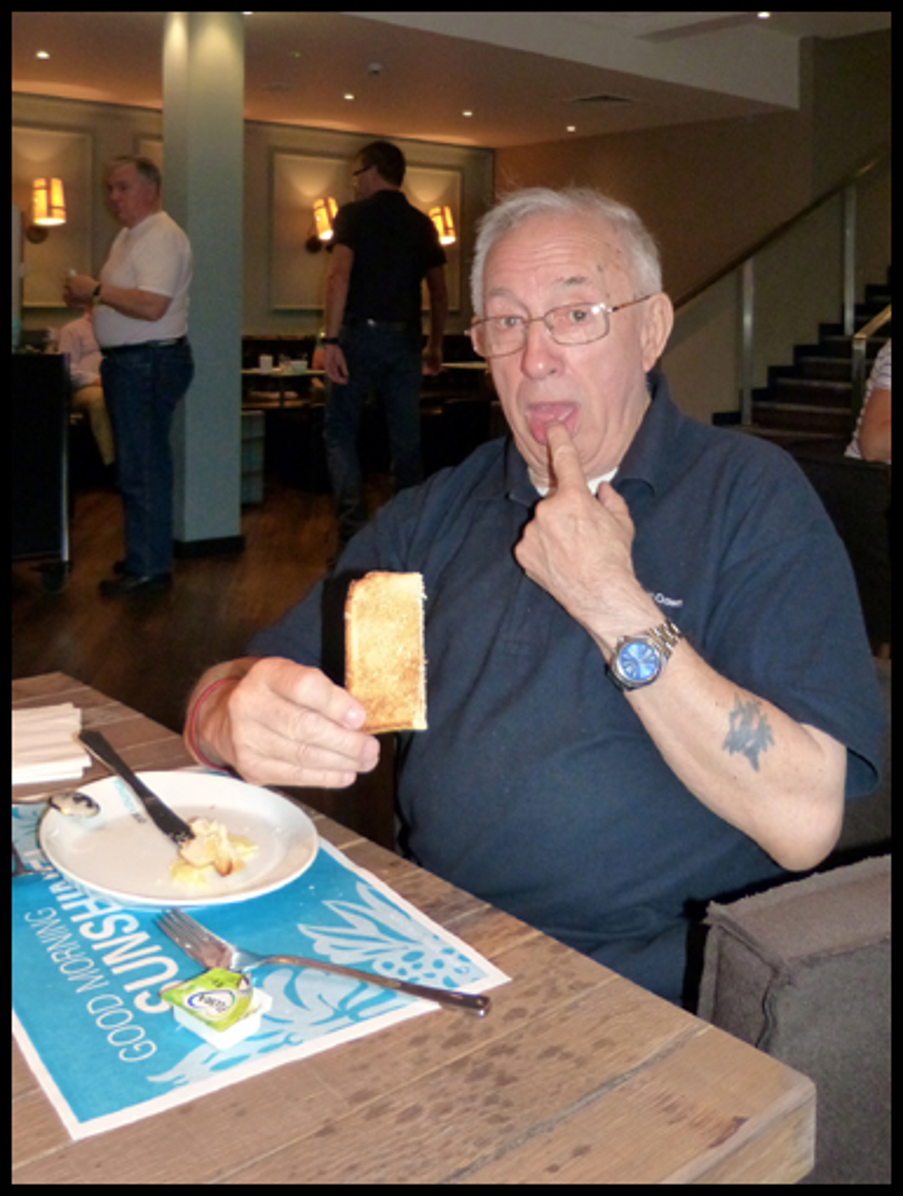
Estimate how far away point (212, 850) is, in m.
1.08
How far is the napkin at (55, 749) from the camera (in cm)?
135.7
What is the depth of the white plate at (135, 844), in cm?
112.6
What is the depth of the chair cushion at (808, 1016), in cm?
106.6
